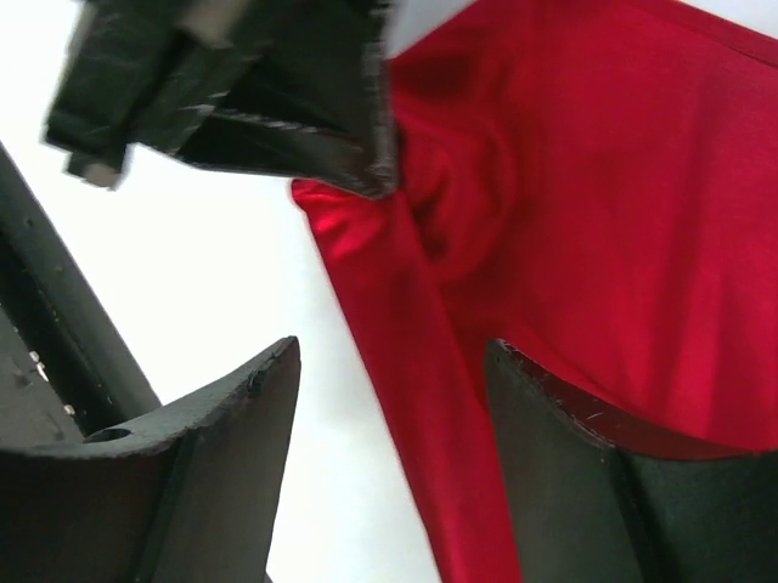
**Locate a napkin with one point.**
x=608, y=243

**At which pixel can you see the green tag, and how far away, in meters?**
can't see any green tag

